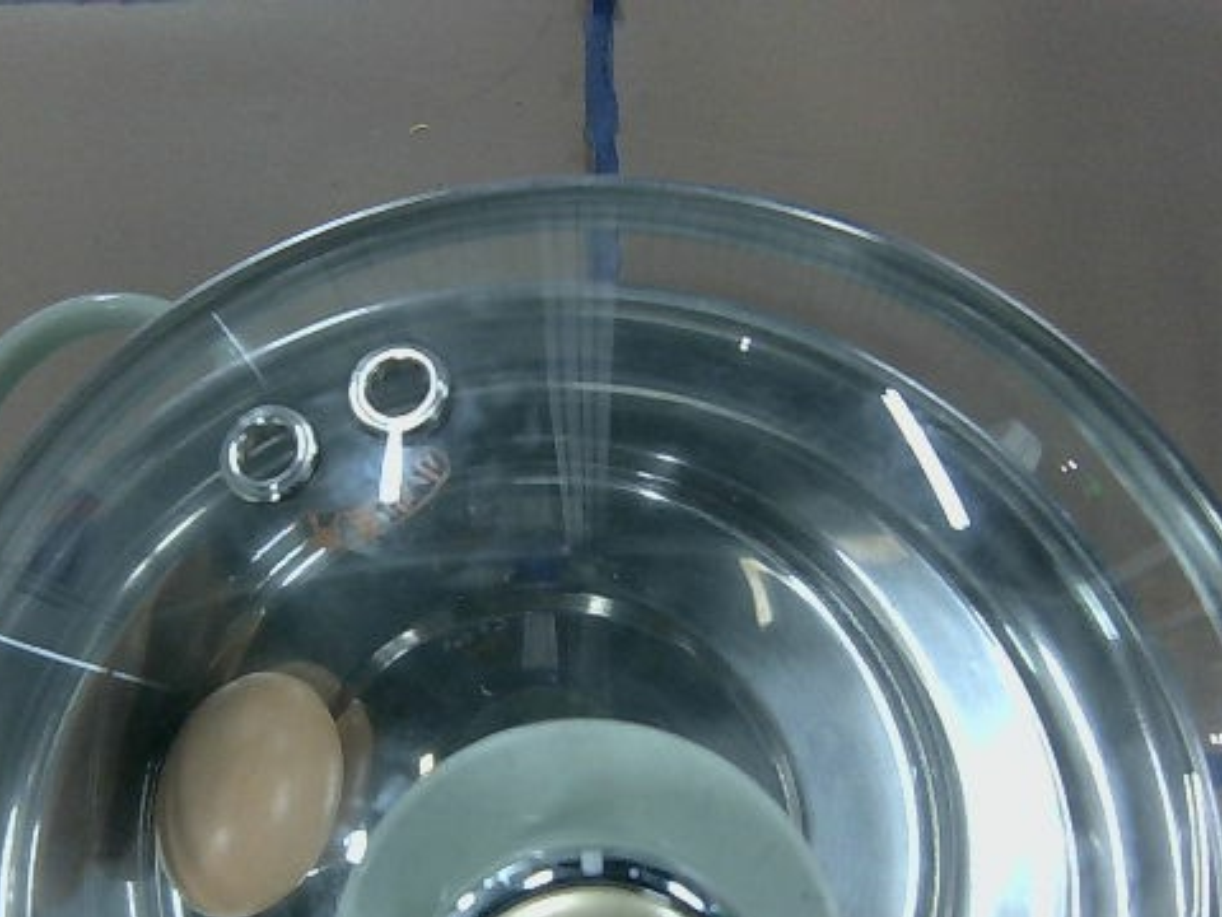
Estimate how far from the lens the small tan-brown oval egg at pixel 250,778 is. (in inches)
10.5 inches
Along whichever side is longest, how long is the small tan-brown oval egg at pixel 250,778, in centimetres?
5.6 centimetres
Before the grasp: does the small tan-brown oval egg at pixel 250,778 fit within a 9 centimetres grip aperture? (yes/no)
yes
